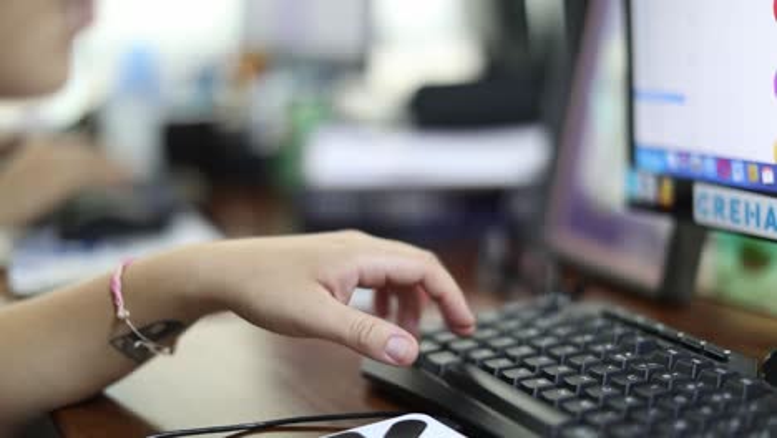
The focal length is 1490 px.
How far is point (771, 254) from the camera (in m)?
1.049
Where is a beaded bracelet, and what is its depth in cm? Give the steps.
Position in the image: (127, 314)
Endpoints: (113, 272), (155, 354)
Apparent size = √((155 − 113)² + (354 − 272)²) = 92 px
Real size ≈ 5.5 cm
Depth = focal length × real size ÷ apparent size = 1490 × 5.5 ÷ 92 = 89.1 cm
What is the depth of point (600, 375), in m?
0.824
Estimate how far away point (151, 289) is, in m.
0.893
